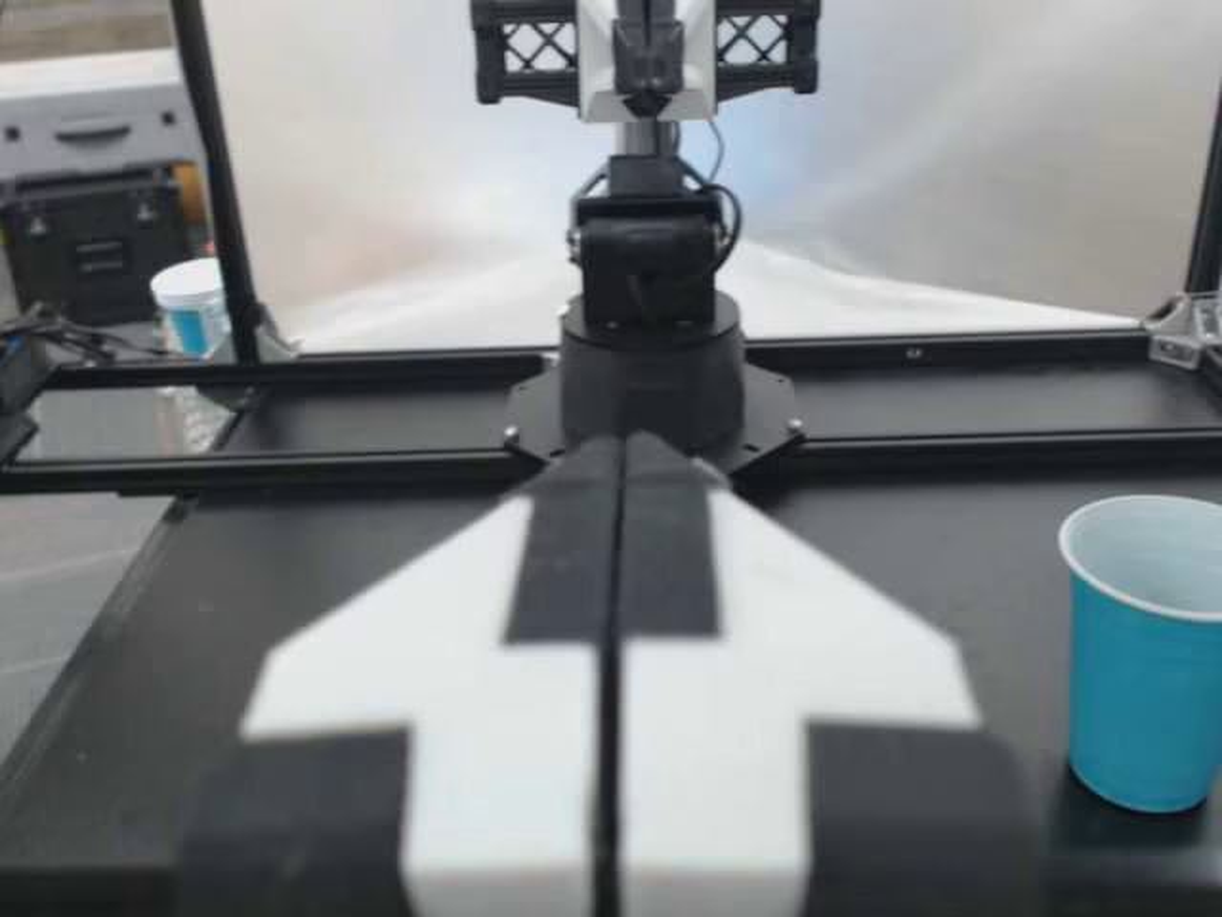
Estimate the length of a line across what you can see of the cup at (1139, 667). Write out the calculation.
Real span ≈ 13.9 cm
Opposite edges: (1139, 495), (1139, 810)
Span in the image = 810 - 495 = 315 px
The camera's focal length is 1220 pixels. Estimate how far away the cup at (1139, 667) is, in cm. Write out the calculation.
Distance = focal length × real span / span in the image = 1220 × 13.9 / 315 = 53.8 cm
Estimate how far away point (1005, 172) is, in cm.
99.9
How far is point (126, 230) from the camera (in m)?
3.160
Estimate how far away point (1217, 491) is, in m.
0.783
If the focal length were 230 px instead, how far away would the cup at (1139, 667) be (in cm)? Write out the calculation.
Distance = focal length × real span / span in the image = 230 × 13.9 / 315 = 10.1 cm
